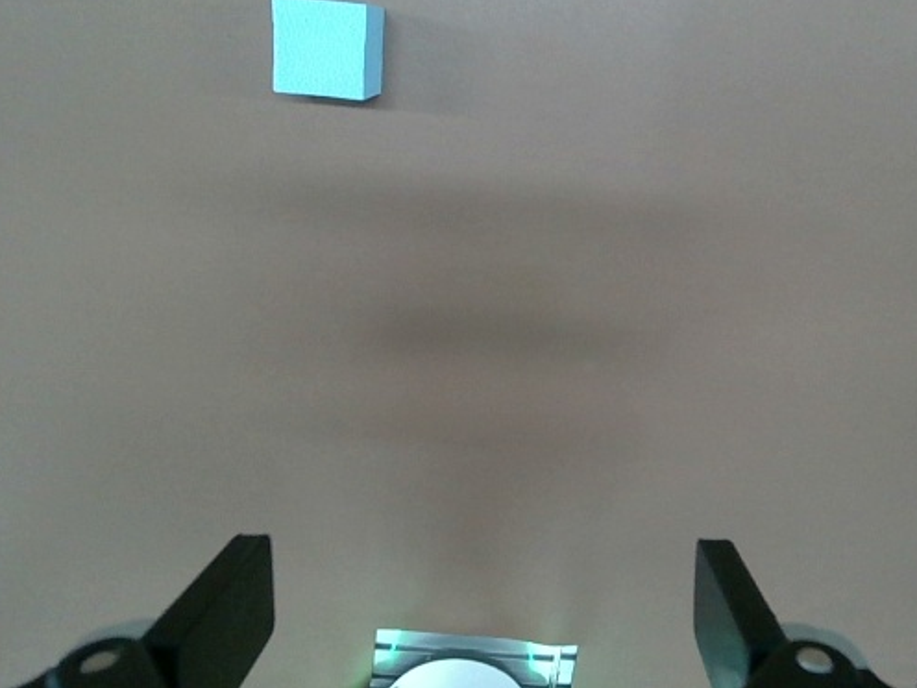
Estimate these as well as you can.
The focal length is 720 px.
**Question:** Please report the up or down distance, in the wrist camera image, between the gripper's pointing line and the sky-blue block. In inches, please. A rough figure will do. Use a full sentence.
**Answer:** In the end effector frame, the vertical misalignment between the approach axis and the sky-blue block is 7 inches up.

**Question:** How far does the sky-blue block lie from the point of view of this shot, in inches? A rough figure will do. Tell me briefly.
**Answer:** The sky-blue block sits 18 inches from the camera.

**Question:** which way to nudge the arm for the sky-blue block, left or right
Use a full sentence.
**Answer:** To grasp the sky-blue block, the jaws have to slide left.

